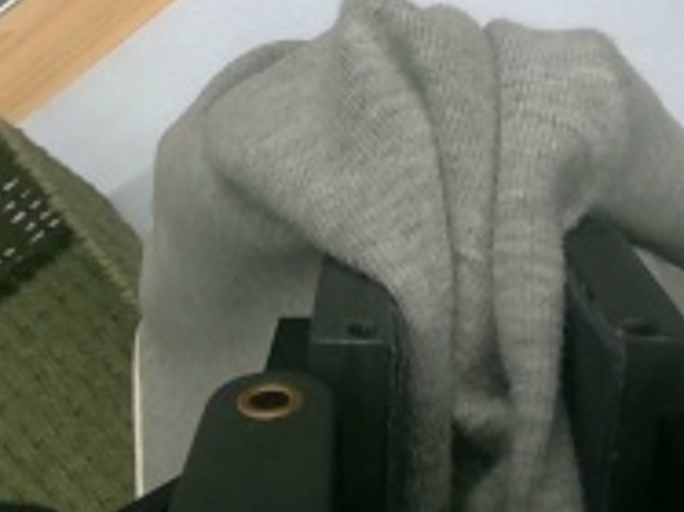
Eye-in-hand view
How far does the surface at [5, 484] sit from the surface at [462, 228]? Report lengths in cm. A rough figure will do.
42 cm

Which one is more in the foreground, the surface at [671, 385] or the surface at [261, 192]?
the surface at [671, 385]

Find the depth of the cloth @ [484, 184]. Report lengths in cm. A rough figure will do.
9 cm

